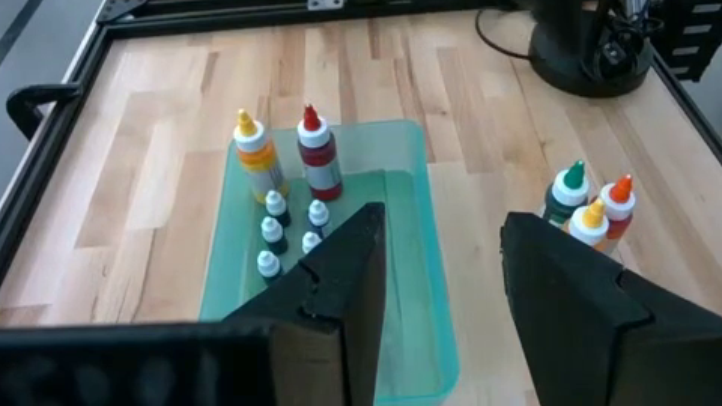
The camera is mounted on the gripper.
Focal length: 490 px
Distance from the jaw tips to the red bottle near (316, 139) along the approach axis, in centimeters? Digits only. 31.4
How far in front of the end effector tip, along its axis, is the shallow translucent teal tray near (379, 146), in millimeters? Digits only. 380
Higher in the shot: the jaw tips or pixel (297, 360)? The jaw tips.
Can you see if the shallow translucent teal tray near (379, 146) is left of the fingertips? Yes.
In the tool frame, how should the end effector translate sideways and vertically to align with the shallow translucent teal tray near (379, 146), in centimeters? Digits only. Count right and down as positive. -3.9, 12.3
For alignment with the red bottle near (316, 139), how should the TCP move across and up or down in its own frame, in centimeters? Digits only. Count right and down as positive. -9.1, 9.1
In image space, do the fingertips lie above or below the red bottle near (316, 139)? Below.
